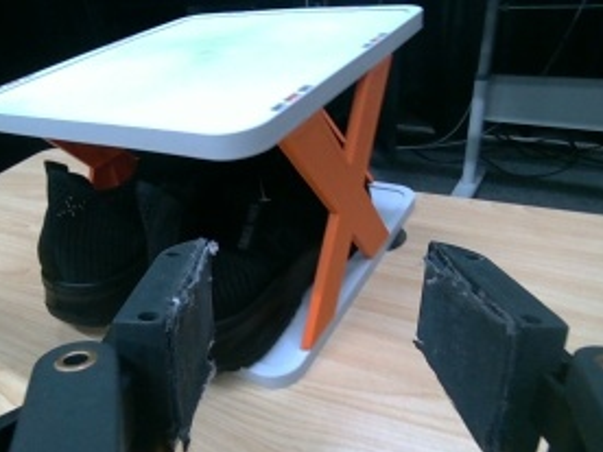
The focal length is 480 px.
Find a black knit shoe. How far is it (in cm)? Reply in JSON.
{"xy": [90, 241], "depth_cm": 33.3}
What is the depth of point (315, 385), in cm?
30.5
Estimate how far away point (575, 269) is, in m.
0.360
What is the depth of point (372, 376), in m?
0.304
